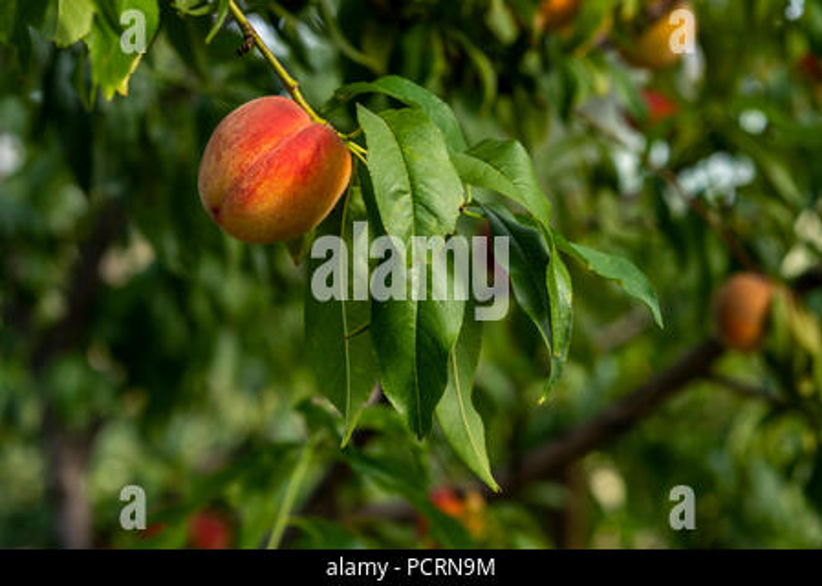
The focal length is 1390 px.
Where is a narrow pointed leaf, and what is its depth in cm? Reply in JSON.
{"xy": [341, 330], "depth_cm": 63.5}
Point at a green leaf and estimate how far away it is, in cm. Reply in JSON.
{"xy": [407, 217], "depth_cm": 56.8}
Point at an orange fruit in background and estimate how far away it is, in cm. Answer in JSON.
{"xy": [744, 310], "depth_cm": 119.7}
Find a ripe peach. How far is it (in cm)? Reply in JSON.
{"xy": [271, 171], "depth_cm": 62.8}
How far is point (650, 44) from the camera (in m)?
1.122
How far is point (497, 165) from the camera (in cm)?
60.6
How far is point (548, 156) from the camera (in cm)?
121.0
